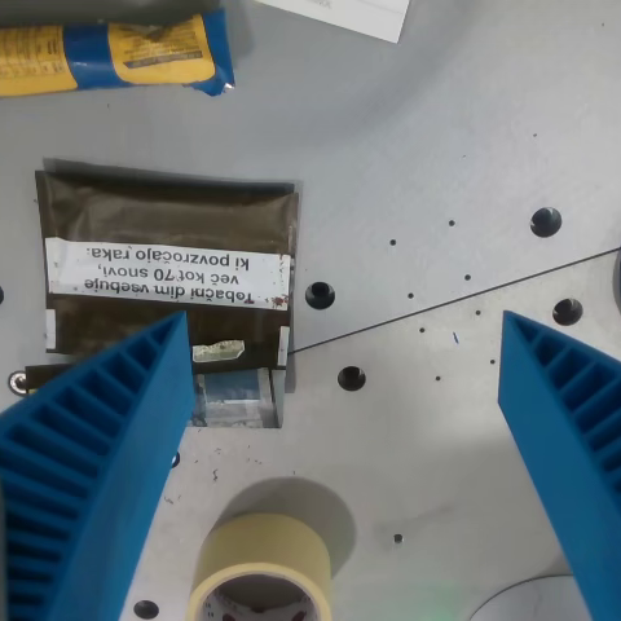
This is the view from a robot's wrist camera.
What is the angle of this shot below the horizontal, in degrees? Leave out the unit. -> 67
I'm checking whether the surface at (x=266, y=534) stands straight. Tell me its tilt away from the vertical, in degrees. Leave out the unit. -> 1
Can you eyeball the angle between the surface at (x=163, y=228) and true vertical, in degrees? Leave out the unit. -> 85
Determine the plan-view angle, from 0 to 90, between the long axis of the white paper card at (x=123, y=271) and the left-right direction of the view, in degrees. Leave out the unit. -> 4
